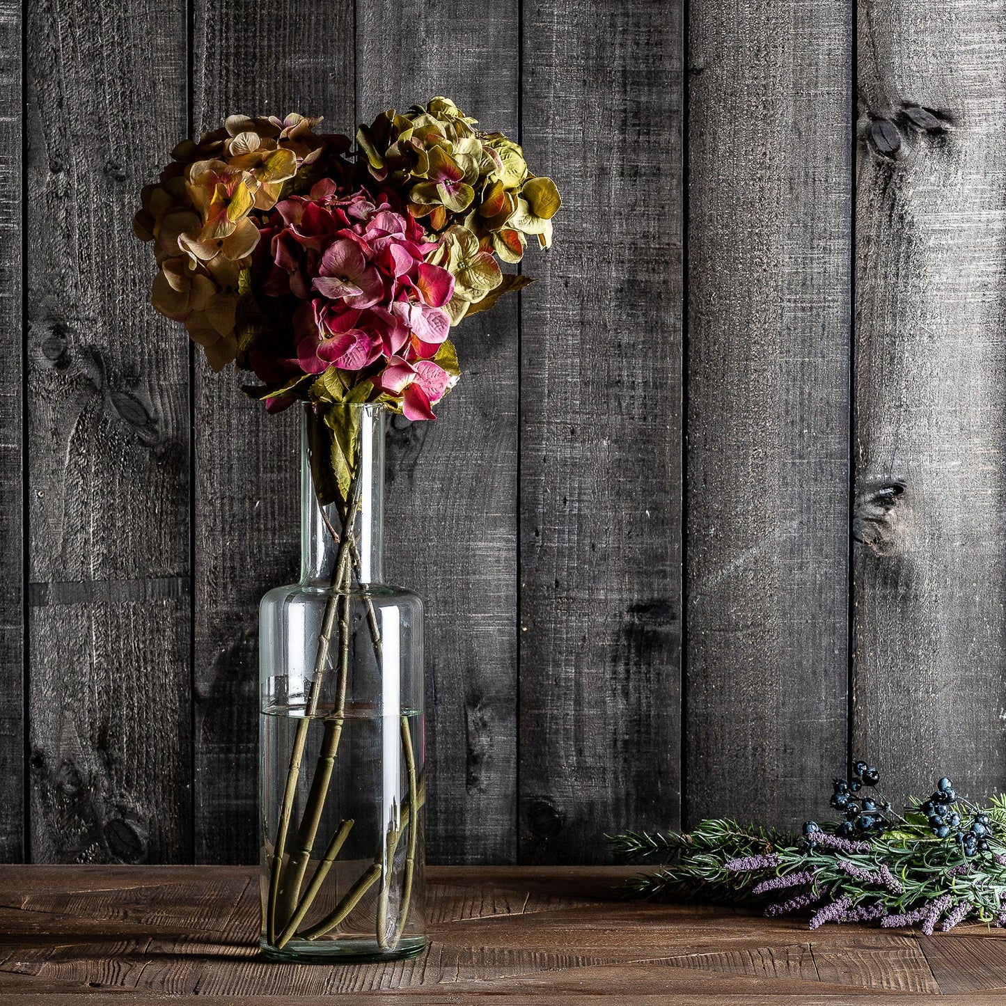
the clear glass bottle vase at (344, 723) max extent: 15.4 inches
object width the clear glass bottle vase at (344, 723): 4.4 inches
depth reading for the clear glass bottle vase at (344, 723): 46.1 inches
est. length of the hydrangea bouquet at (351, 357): 22.1 inches
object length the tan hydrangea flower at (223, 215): 6.2 inches
